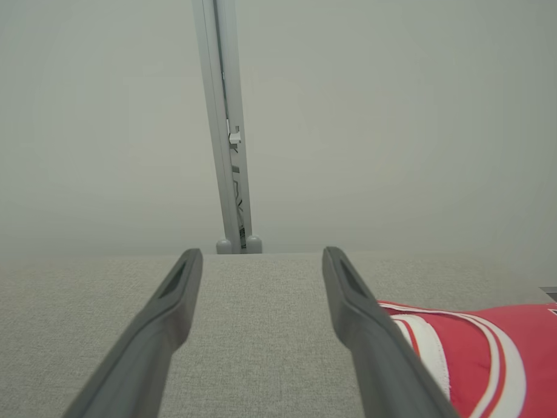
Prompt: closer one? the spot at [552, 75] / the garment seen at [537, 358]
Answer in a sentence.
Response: That's the garment seen at [537, 358].

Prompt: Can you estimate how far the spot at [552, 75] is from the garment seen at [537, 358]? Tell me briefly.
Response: Approximately 63.5 cm.

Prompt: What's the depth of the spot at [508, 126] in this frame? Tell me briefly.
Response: Close to 62.6 cm.

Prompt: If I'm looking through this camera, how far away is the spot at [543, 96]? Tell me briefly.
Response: Somewhere near 60.3 cm.

